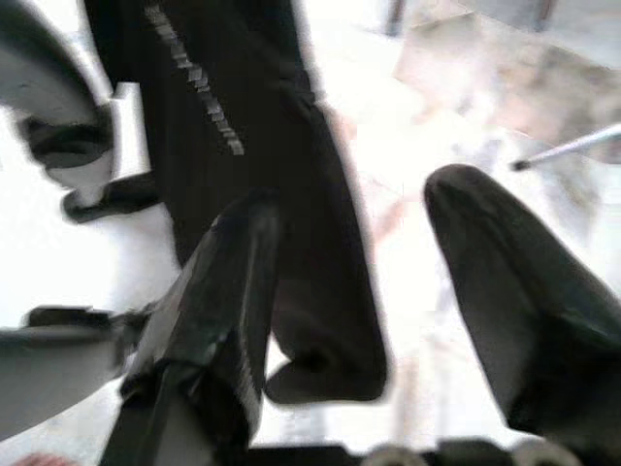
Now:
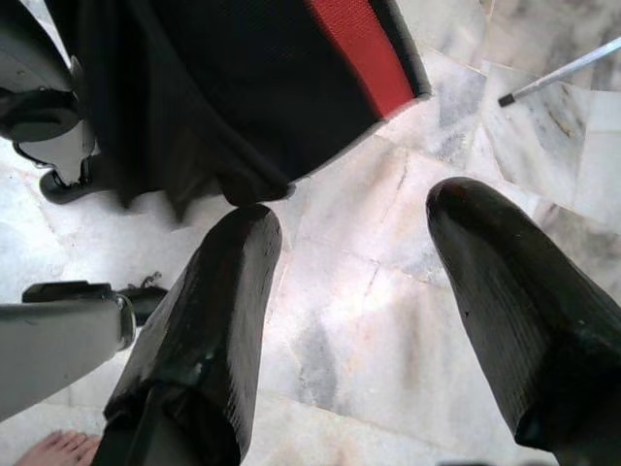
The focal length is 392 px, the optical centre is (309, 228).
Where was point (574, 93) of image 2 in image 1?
[590, 165]
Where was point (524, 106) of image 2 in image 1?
[537, 173]
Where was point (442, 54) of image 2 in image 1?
[459, 116]
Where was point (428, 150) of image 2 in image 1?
hidden
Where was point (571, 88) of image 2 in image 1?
[587, 160]
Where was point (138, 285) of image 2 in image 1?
[138, 311]
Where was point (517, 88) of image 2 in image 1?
[531, 155]
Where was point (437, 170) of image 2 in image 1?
hidden
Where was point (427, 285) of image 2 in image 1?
[428, 342]
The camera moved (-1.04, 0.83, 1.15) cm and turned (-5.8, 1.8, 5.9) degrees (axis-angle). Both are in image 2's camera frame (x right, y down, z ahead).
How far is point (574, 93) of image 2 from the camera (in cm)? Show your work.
In image 1: (590, 165)
Lens distortion: small
Corrected for the turn = (590, 165) rotated by (5.8, -1.8, -5.9) degrees = (569, 97)
Parallax in x = 569 - 574 = -5 px, too small to triangulate
Depth ≈ 102.0 cm
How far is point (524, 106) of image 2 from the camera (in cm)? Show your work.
In image 1: (537, 173)
Lens distortion: small
Corrected for the turn = (537, 173) rotated by (5.8, -1.8, -5.9) degrees = (517, 110)
Parallax in x = 517 - 524 = -7 px, too small to triangulate
Depth ≈ 98.2 cm
